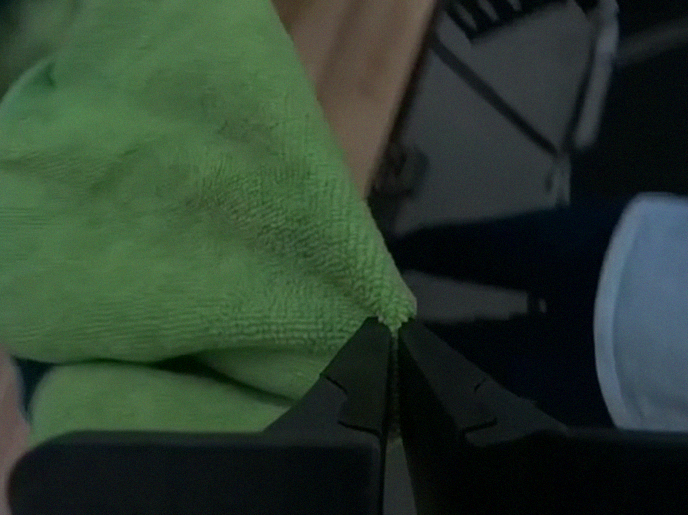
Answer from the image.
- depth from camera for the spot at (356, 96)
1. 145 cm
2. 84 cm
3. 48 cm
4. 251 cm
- 3. 48 cm
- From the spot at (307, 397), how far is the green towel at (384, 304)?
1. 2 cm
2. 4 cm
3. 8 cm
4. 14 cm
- 2. 4 cm
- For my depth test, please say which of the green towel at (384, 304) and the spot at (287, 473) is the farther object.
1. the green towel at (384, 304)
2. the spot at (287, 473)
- 1. the green towel at (384, 304)
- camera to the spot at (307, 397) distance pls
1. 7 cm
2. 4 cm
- 1. 7 cm
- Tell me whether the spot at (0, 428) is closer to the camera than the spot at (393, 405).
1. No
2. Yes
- 1. No
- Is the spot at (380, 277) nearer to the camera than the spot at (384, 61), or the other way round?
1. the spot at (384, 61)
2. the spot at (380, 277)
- 2. the spot at (380, 277)
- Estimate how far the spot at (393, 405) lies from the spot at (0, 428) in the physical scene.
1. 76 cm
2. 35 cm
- 2. 35 cm
